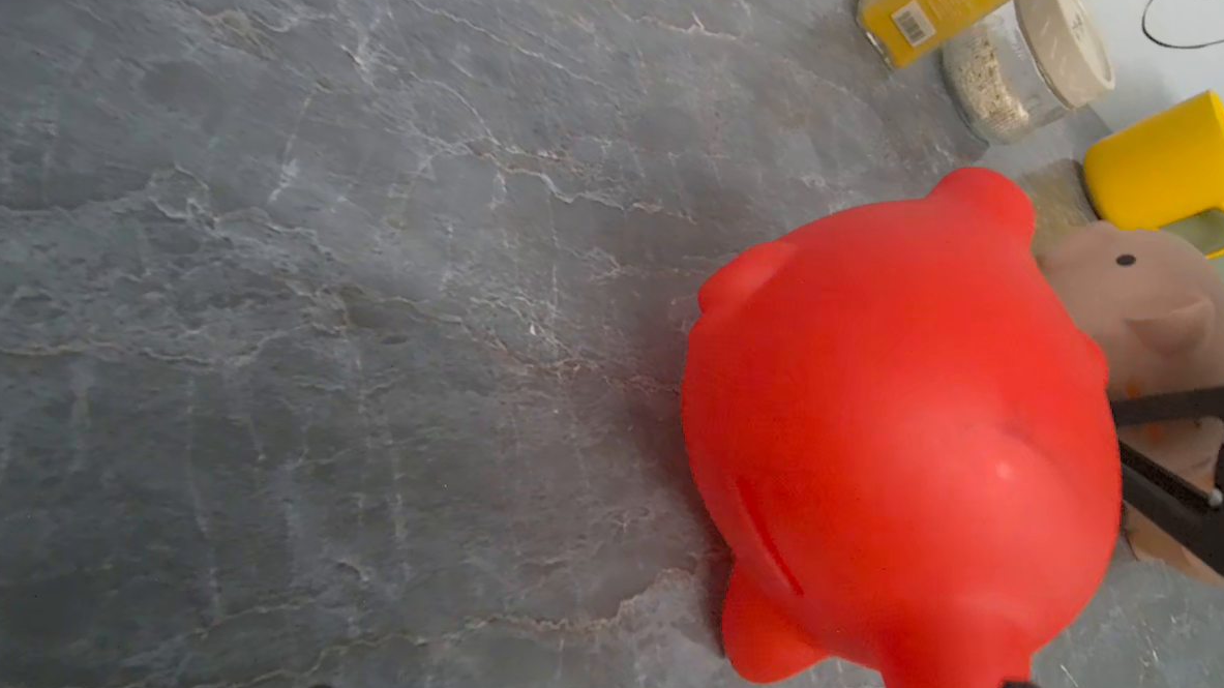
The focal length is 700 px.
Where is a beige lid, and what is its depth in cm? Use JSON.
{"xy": [1055, 23], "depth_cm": 39.5}
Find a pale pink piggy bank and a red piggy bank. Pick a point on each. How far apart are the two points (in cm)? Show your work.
Pale pink piggy bank: at (1144, 295), depth ≈ 32.9 cm
Red piggy bank: at (896, 419), depth ≈ 14.4 cm
Offset in the image plane ≈ 18.1 cm
Depth offset = 32.9 - 14.4 = 18.5 cm
Total distance = √(offset in the image plane² + depth offset²) = √(18.1² + 18.5²) = 25.9 cm
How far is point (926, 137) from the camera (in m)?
0.407
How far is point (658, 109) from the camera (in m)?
0.255
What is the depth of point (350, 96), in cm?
17.7
